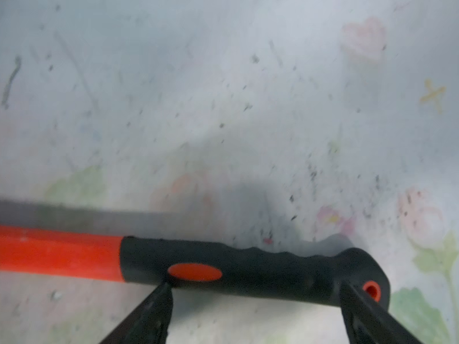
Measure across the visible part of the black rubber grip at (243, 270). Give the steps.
Actual span ≈ 13.7 cm
Edges: (120, 264), (388, 279)
Span in the image = √((388 − 120)² + (279 − 264)²) = 268 px
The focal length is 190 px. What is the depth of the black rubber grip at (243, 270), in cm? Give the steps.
Distance from the camera = focal length × actual span ÷ span in the image = 190 × 13.7 ÷ 268 = 9.7 cm
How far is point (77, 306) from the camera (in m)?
0.101
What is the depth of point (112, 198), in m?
0.109
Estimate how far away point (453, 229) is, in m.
0.139
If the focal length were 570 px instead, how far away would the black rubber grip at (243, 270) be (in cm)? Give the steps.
Distance from the camera = focal length × actual span ÷ span in the image = 570 × 13.7 ÷ 268 = 29.1 cm
